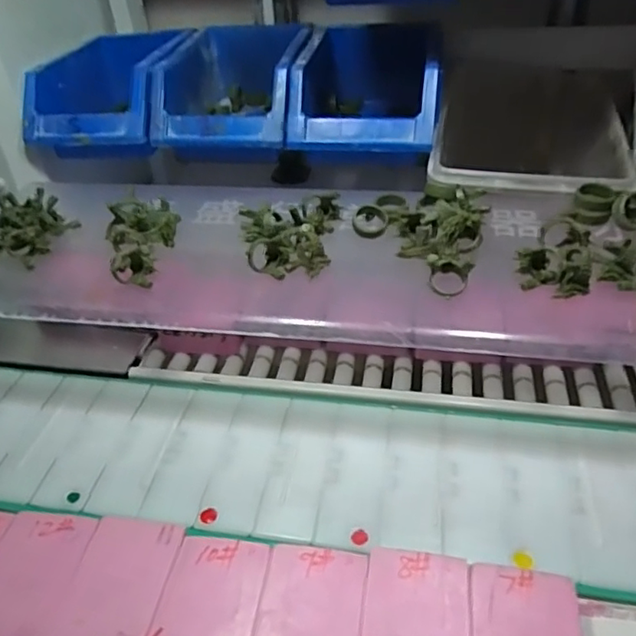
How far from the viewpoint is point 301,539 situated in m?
0.347

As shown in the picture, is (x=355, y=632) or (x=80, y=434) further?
(x=80, y=434)

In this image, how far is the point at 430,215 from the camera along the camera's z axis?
15.43 inches

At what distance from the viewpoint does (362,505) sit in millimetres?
362

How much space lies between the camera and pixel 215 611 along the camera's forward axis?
30.1 cm

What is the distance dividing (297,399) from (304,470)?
0.061 meters

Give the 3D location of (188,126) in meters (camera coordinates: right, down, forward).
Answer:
(-0.114, -0.169, 0.505)

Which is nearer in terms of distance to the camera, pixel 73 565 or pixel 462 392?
pixel 73 565

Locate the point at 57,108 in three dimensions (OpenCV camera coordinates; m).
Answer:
(-0.252, -0.203, 0.555)

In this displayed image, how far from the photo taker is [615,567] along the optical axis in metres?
0.323

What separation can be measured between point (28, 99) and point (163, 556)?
42.8cm

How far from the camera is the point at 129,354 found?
49.4 centimetres

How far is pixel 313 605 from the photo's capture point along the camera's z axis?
298mm

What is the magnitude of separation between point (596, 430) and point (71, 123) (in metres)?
0.497

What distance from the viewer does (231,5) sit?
0.710 meters

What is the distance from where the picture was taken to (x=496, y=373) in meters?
0.453

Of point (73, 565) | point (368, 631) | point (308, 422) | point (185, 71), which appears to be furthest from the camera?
point (185, 71)

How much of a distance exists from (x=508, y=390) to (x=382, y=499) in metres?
0.143

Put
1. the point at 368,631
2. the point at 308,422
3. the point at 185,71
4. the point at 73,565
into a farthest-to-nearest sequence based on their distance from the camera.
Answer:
the point at 185,71 → the point at 308,422 → the point at 73,565 → the point at 368,631

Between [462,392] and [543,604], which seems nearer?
[543,604]

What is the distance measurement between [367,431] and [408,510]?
0.222ft

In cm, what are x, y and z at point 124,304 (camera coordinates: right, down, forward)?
(-13.0, -0.9, 38.6)

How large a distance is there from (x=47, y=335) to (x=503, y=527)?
1.448 ft
